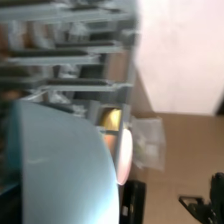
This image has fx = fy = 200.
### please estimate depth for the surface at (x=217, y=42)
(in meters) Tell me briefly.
From the lens, the surface at (x=217, y=42) is about 0.567 m away.

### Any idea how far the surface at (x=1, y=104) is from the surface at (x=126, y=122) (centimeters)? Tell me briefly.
The distance separating the surface at (x=1, y=104) and the surface at (x=126, y=122) is roughly 14.4 cm.

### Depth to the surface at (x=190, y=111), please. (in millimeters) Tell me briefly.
The surface at (x=190, y=111) appears at a camera distance of 1175 mm.

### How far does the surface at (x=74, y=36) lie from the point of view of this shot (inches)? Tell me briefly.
The estimated depth of the surface at (x=74, y=36) from the camera is 12.2 in.

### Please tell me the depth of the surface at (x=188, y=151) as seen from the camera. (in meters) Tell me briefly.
The distance from the camera to the surface at (x=188, y=151) is 1.133 m.

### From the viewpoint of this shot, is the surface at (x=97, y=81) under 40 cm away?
Yep

